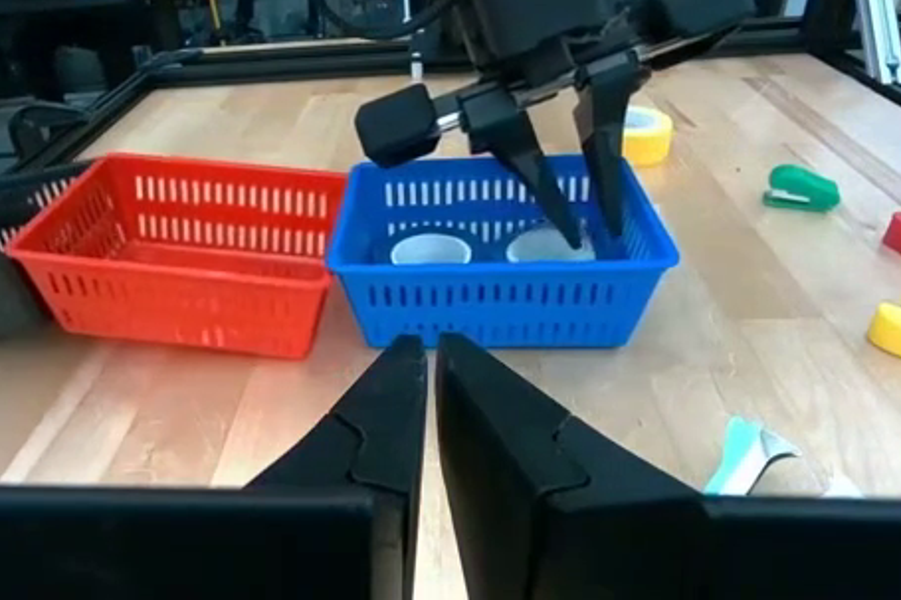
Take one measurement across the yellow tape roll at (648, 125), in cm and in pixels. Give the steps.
Physical size ≈ 4.2 cm
Edges: (648, 109), (648, 165)
Apparent size = 165 - 109 = 56 px
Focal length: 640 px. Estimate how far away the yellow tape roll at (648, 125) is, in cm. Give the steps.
Depth = focal length · physical size / apparent size = 640 · 4.2 / 56 = 48.0 cm
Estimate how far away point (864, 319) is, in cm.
31.4
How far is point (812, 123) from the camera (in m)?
0.514
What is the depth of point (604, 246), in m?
0.352
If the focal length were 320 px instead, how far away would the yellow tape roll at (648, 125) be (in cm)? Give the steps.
Depth = focal length · physical size / apparent size = 320 · 4.2 / 56 = 24.0 cm
